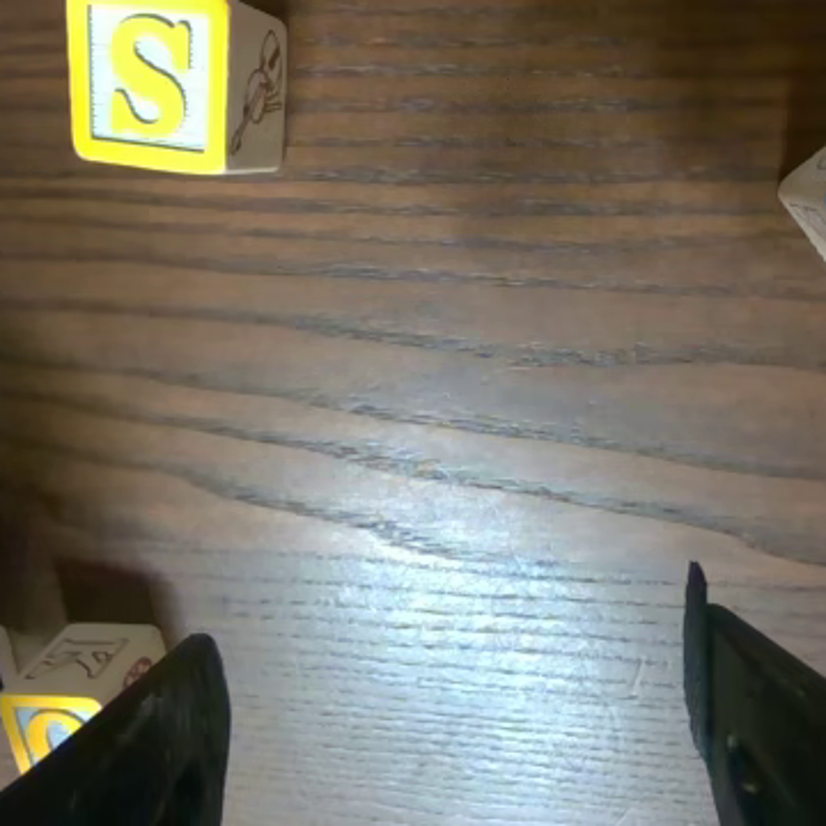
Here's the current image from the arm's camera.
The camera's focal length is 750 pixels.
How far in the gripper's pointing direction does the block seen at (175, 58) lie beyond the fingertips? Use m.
~0.068 m.
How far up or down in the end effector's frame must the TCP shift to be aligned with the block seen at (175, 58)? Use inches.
Up by 2.9 in.
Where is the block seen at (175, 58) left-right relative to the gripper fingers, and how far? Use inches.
Left by 1.8 in.
